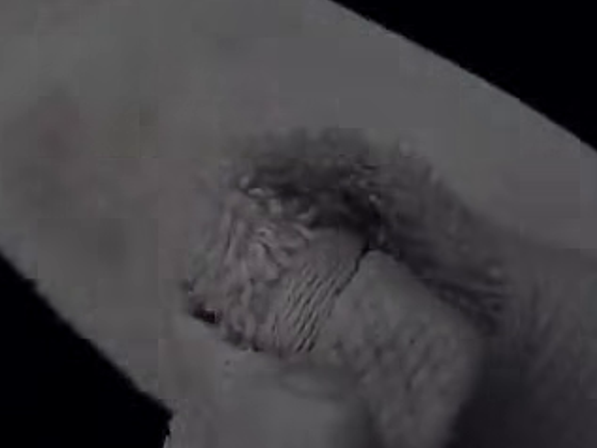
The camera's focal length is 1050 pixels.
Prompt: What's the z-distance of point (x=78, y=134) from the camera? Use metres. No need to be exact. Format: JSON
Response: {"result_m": 0.28}

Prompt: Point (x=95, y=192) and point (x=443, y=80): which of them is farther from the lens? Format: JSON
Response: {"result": "point (x=95, y=192)"}

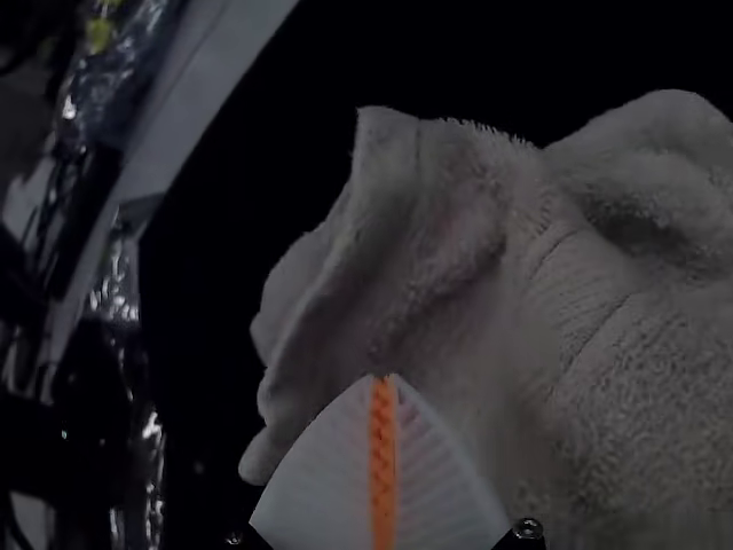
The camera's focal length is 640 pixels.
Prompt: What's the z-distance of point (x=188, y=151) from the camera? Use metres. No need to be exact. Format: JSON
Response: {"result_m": 0.48}

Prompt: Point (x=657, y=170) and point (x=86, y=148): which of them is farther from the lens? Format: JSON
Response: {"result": "point (x=86, y=148)"}

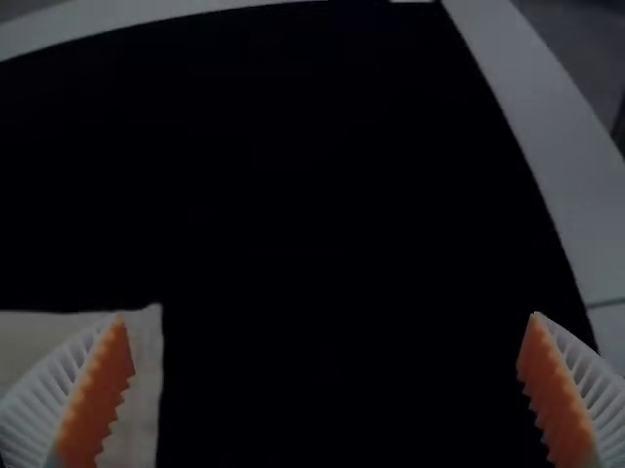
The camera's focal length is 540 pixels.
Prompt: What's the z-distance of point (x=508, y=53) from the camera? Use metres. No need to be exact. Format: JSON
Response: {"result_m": 0.62}

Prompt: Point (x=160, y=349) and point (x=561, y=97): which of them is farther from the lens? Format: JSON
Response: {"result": "point (x=561, y=97)"}

